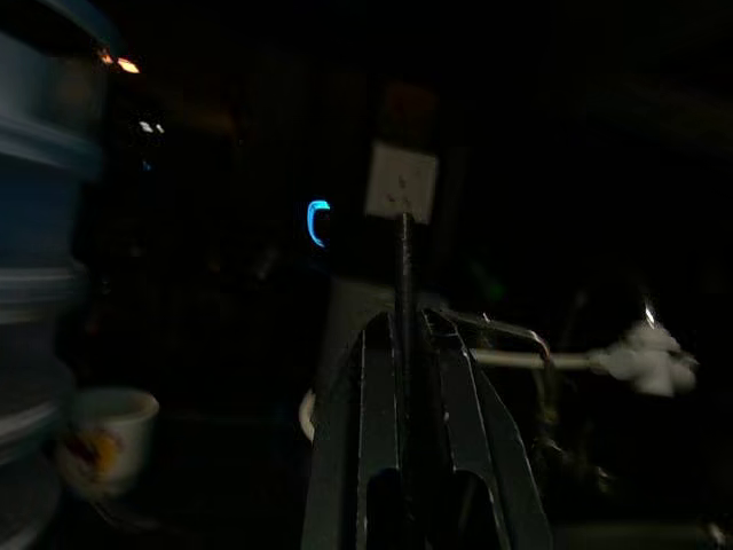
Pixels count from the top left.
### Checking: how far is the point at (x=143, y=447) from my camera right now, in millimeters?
441

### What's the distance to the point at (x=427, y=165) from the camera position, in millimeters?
562

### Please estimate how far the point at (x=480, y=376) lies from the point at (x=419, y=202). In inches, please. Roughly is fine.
19

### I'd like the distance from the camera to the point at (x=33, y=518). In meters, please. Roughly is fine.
0.37

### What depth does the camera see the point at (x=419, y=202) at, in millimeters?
561

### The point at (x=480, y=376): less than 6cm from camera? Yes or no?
no

